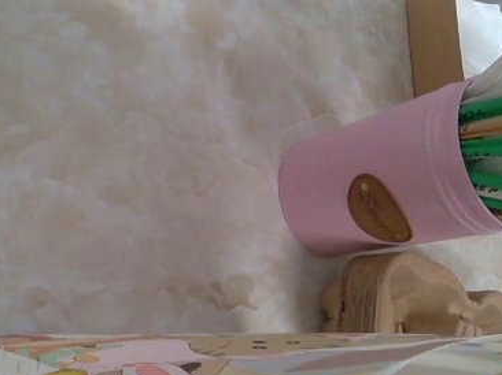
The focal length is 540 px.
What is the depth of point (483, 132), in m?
0.302
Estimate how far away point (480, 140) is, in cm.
30.3
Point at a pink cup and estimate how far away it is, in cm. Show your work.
Position in the image: (380, 182)
Edge pixels: (366, 119), (404, 244)
Span in the image = sqrt((404 - 366)**2 + (244 - 119)**2) = 131 px
Actual span ~ 9.2 cm
Depth = focal length * actual span / span in the image = 540 * 9.2 / 131 = 37.9 cm
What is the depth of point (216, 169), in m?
0.414
